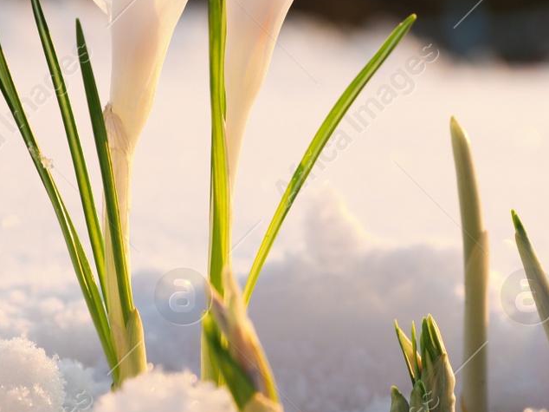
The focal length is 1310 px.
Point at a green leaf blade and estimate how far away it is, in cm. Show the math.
Location: (319, 148)
Edges: (246, 298), (412, 15)
Size in the image = sqrt((412 - 246)^2 + (298 - 15)^2) = 328 px
Actual size: about 6.3 cm
Distance = focal length * actual size / size in the image = 1310 * 6.3 / 328 = 25.2 cm
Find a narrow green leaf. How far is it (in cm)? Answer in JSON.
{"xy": [41, 169], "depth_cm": 24.3}
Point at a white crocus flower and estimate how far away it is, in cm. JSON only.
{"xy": [144, 15], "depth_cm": 23.4}
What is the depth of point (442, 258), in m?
0.306
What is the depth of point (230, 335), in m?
0.218
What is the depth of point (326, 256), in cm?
31.0
